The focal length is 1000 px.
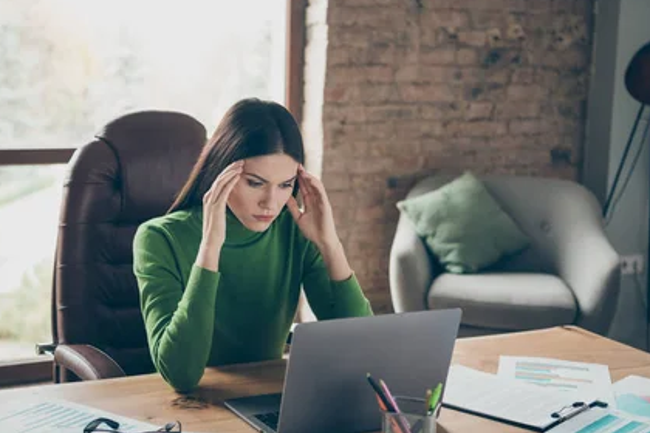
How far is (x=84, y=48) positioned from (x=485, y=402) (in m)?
2.67

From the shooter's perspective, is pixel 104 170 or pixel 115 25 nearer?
pixel 104 170

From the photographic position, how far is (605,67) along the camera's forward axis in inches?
182

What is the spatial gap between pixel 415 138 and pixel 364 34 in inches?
20.3

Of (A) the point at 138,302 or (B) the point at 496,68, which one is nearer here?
(A) the point at 138,302

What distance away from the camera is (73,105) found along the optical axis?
3.92m

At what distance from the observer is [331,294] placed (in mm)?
2133

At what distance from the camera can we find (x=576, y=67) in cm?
469

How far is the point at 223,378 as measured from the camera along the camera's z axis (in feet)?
6.05

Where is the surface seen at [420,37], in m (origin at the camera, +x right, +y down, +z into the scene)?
(0.41, -0.77, 4.34)

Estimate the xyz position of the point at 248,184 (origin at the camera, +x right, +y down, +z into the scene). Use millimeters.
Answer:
(-155, -64, 2024)

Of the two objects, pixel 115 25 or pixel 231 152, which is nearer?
pixel 231 152

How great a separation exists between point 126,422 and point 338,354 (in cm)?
36

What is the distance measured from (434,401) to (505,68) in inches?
129

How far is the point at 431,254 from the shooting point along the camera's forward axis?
13.3ft

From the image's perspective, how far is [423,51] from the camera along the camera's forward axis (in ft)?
14.3

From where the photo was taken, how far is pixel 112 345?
2360 mm

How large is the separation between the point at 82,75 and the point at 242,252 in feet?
6.85

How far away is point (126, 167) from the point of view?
2372mm

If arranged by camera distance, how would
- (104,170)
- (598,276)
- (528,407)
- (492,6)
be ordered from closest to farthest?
(528,407)
(104,170)
(598,276)
(492,6)

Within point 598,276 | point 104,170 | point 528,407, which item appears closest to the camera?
point 528,407

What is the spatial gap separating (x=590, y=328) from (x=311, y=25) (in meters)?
1.69

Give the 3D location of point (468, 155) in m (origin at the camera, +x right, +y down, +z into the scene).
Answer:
(0.64, -0.27, 4.53)
